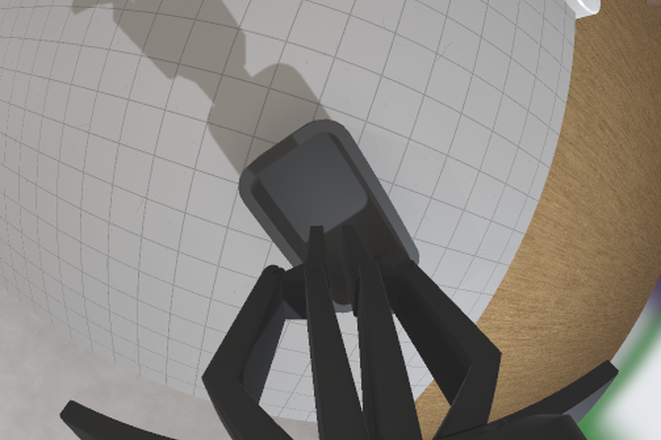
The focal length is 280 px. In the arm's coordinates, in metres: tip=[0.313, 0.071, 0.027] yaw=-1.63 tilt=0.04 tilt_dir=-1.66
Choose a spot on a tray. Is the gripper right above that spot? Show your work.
Tray: pixel (323, 200)
Going straight down, the gripper lands at: (322, 206)
Offset right in the picture ≈ 0.001 m
Offset up in the picture ≈ 0.004 m
Picture right, in the arm's axes = (cos(yaw), sin(yaw)) = (cos(-1.63), sin(-1.63)) = (-0.059, -0.998)
Picture up, in the arm's axes = (-sin(yaw), cos(yaw)) = (0.998, -0.059)
Move = offset right × picture right + offset up × picture up = 0.001 × (-0.059, -0.998) + 0.004 × (0.998, -0.059) = (0.004, -0.001) m
New position = tip + move = (0.313, 0.071) + (0.004, -0.001) = (0.317, 0.070) m
Length of the move = √(0.004² + (-0.001)²) = 0.004 m
Lined up (within 0.02 m)? 0.004 < 0.02, so yes
